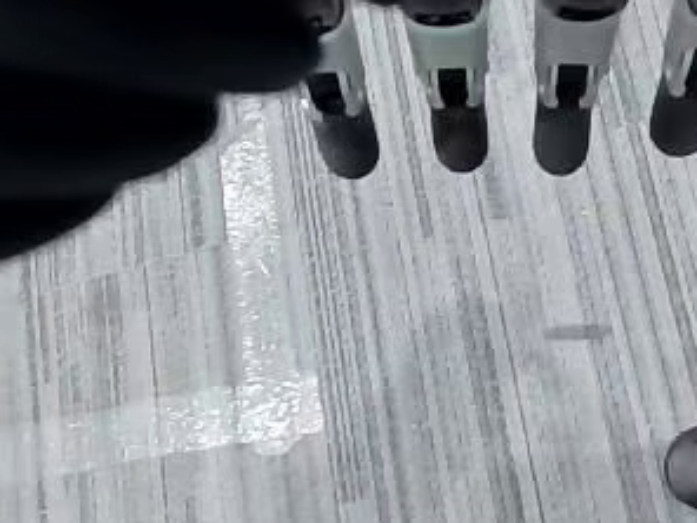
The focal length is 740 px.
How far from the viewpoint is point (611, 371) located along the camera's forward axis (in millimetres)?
611

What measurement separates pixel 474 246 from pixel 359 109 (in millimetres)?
477

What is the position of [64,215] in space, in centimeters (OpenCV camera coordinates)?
(-4.4, -0.8, 12.7)

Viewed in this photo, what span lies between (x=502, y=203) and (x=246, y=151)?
26.2 cm

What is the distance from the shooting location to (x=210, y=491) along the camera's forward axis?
0.717 metres

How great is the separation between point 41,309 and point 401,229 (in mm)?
373

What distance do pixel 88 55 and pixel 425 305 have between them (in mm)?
613

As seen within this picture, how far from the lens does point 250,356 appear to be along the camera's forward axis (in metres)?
0.724

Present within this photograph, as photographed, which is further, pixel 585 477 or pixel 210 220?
pixel 210 220

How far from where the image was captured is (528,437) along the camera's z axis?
62.8cm

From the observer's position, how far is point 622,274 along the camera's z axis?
0.620m

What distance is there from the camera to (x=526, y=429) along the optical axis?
629 mm

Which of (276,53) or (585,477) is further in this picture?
(585,477)

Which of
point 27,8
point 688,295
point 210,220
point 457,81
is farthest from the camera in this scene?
point 210,220

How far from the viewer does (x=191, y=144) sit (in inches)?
3.96

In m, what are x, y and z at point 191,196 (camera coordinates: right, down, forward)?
(-0.152, -0.065, 0.768)

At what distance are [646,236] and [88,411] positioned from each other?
542mm

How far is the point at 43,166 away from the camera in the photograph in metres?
0.083

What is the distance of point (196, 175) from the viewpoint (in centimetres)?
77.0

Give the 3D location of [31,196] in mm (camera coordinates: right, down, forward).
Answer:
(-45, -10, 117)

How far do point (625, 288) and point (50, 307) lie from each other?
0.557 metres

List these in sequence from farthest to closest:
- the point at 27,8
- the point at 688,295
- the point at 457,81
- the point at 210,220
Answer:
the point at 210,220 > the point at 688,295 > the point at 457,81 > the point at 27,8

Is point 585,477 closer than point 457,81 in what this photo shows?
No
